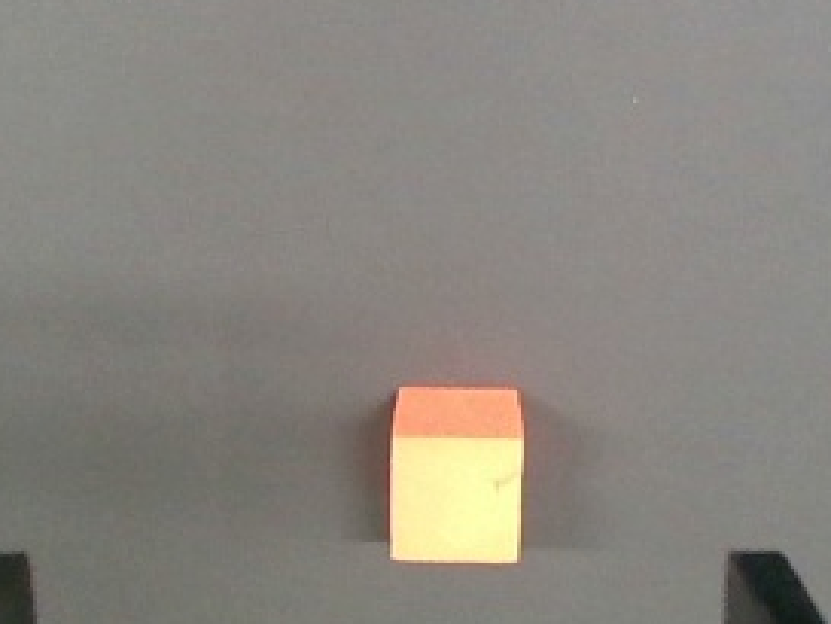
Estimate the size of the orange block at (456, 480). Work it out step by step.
Real size ≈ 8.2 cm
Opposite edges: (456, 388), (456, 561)
Size in pixels = 561 − 388 = 173 px
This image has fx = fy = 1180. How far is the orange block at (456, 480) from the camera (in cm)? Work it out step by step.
Depth = focal length × real size ÷ size in pixels = 1180 × 8.2 ÷ 173 = 55.9 cm
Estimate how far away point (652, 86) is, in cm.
55.9
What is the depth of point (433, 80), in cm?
56.1
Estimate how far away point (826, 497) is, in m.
0.598
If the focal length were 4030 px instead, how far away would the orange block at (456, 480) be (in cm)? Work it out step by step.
Depth = focal length × real size ÷ size in pixels = 4030 × 8.2 ÷ 173 = 191.0 cm
